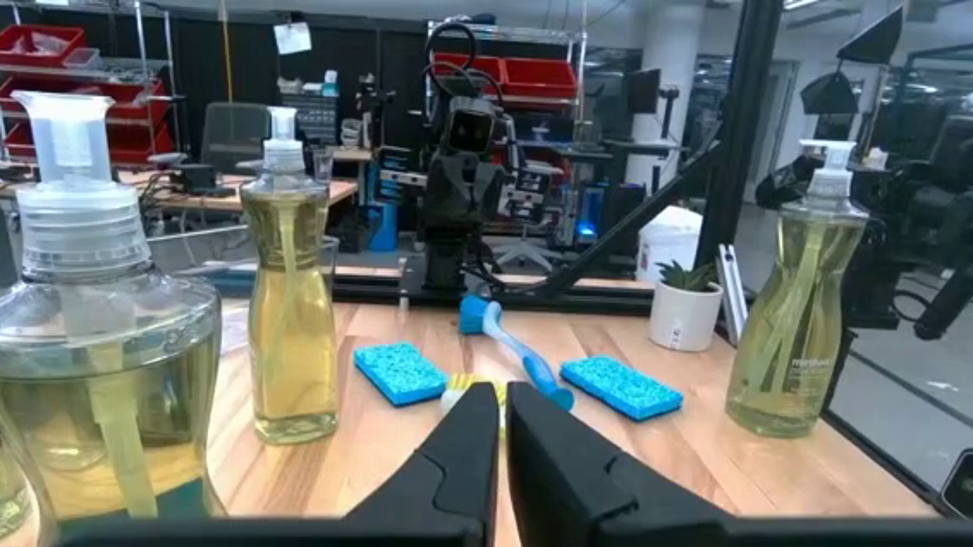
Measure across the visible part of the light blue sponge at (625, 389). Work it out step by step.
Physical size ~ 10.7 cm
Endpoints: (569, 361), (668, 411)
Apparent size = sqrt((668 - 569)**2 + (411 - 361)**2) = 111 px
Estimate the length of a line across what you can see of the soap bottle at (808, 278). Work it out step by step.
Physical size ~ 24.5 cm
Endpoints: (766, 434), (845, 143)
Apparent size = sqrt((845 - 766)**2 + (434 - 143)**2) = 302 px
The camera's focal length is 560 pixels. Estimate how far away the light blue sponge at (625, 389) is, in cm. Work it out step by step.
Distance from the camera = focal length * physical size / apparent size = 560 * 10.7 / 111 = 54.0 cm
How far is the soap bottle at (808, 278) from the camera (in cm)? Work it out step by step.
Distance from the camera = focal length * physical size / apparent size = 560 * 24.5 / 302 = 45.4 cm
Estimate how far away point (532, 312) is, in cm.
76.6
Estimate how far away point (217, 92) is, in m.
4.590
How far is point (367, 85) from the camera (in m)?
4.392
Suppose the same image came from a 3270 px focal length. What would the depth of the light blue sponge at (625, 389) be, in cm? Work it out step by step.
Distance from the camera = focal length * physical size / apparent size = 3270 * 10.7 / 111 = 315.2 cm
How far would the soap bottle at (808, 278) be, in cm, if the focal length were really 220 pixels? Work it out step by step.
Distance from the camera = focal length * physical size / apparent size = 220 * 24.5 / 302 = 17.8 cm
